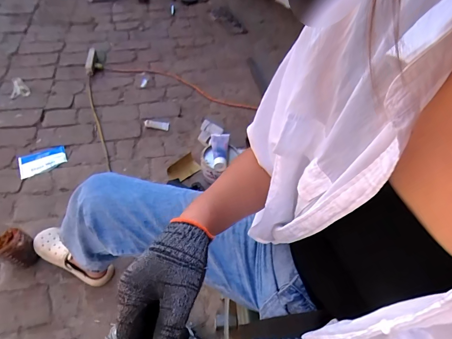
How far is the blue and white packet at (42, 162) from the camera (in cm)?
115.0
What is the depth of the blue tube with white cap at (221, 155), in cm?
110.3
